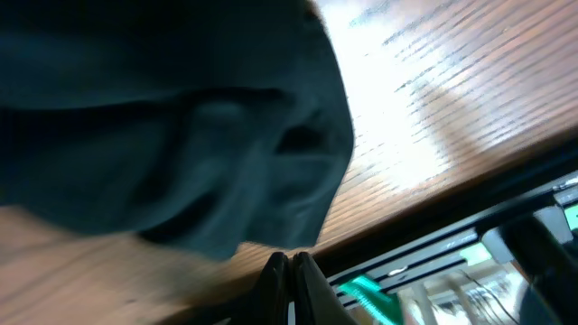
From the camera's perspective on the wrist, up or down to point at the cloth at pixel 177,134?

Up.

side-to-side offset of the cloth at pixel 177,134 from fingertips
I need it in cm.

Left by 5.3 centimetres.

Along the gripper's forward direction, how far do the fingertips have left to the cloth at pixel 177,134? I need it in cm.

About 6.0 centimetres.

